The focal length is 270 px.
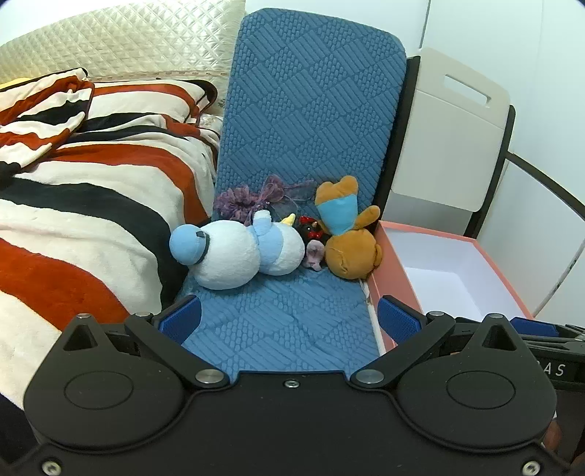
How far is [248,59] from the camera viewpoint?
478mm

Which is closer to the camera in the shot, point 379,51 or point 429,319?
point 429,319

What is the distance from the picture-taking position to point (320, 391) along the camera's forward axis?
5.7 centimetres

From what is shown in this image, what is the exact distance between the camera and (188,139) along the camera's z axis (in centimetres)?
74.0

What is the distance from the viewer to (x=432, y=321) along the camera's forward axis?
0.088 m

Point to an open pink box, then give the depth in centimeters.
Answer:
(457, 278), 60.4 centimeters

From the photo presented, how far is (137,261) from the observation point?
37.0 cm

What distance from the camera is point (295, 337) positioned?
423 mm

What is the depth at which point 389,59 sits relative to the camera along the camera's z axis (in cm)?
43.4

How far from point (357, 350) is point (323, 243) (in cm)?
24.9

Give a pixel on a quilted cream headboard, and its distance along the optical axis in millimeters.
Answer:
[120, 40], 809 millimeters

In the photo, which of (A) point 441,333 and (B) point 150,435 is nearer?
(B) point 150,435

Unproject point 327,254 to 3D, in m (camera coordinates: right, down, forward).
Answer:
(0.073, 0.034, 0.573)

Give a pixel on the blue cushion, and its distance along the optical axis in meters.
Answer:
[292,329], 0.436 meters

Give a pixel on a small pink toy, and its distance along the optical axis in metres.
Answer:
(314, 255), 0.563 metres

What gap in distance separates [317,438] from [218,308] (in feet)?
1.416

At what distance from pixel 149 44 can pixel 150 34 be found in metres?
0.051

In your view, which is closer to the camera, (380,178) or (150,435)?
(150,435)

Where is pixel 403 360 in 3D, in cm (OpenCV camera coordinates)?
(3.1, 3.4, 6.7)

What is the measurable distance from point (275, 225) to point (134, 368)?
463mm

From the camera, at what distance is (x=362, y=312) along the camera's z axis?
1.622 ft
